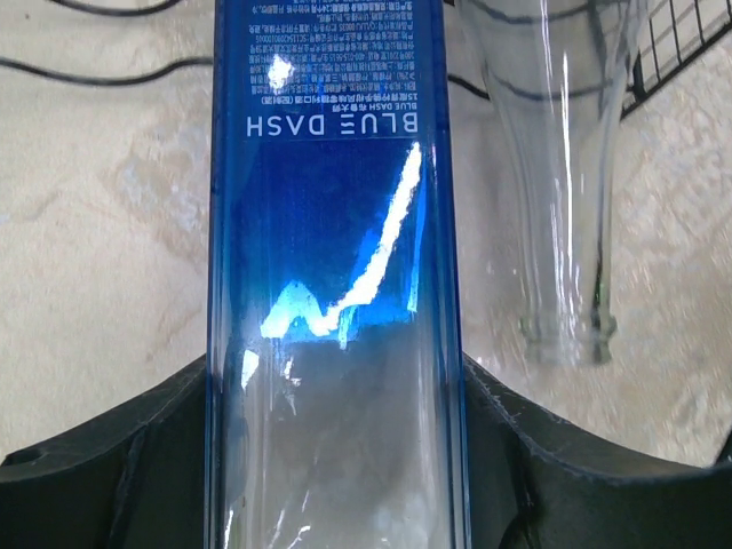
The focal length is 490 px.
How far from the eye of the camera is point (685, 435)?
21.8 cm

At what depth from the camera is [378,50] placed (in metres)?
0.12

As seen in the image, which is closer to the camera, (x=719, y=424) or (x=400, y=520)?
(x=400, y=520)

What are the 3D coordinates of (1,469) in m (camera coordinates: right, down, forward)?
(-0.050, 0.027, 0.067)

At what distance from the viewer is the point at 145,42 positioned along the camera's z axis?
0.740 feet

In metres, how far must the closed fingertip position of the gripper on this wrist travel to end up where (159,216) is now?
0.12

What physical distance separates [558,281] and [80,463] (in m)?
0.15

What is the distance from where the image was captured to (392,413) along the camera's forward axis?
0.360 feet

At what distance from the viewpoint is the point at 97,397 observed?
20.2 cm

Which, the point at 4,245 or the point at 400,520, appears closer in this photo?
the point at 400,520

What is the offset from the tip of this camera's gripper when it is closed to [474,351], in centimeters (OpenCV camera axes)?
(5.6, 0.8, 6.8)

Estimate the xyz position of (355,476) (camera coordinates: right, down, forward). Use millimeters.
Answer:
(-2, 44, 108)

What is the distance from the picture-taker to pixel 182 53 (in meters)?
0.23

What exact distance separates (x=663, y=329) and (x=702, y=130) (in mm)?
102

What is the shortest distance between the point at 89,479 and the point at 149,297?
6.01 inches

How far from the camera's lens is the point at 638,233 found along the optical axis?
0.755ft

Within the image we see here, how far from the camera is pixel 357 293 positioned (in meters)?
0.11

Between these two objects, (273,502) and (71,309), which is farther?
(71,309)

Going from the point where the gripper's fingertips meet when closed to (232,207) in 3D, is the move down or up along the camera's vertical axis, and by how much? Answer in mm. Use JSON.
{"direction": "up", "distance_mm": 41}

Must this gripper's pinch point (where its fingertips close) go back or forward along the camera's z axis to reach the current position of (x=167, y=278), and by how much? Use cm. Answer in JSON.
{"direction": "forward", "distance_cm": 6.3}

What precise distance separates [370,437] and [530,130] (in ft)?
0.41

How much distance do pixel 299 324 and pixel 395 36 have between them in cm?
7.5

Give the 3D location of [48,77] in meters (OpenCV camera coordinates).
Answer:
(-0.143, -0.089, 0.220)

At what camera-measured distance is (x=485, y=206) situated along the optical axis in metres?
0.23

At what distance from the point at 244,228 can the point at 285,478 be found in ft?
0.19
